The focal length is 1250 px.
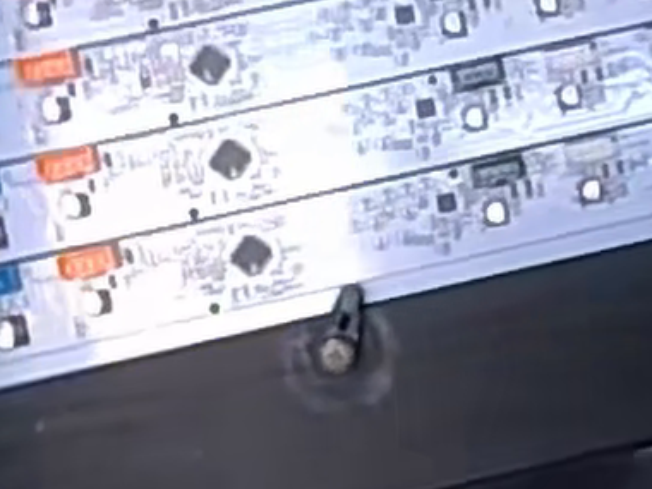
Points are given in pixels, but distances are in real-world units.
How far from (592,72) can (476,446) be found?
9.0cm

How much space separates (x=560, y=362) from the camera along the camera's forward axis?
0.287 metres

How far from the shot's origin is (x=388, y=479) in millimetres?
288

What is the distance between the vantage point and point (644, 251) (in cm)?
28.7

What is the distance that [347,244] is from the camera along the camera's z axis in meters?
0.288

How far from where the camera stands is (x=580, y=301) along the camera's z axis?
0.942 ft

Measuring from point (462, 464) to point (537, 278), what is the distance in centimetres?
4.6

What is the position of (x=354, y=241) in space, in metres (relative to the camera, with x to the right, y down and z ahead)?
(0.007, -0.001, 0.288)

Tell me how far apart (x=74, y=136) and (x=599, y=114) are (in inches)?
4.74

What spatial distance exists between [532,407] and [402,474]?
0.033 metres

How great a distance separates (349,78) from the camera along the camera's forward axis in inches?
11.32

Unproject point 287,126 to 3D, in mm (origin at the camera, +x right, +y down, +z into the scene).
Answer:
(-9, -27, 289)

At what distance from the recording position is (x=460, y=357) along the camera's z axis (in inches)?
11.38

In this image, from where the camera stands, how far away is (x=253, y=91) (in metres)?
0.289

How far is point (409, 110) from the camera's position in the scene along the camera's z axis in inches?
11.28

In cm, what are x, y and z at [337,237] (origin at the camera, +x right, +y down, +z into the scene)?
(0.3, -0.2, 28.8)

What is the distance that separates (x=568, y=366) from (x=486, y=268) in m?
0.029
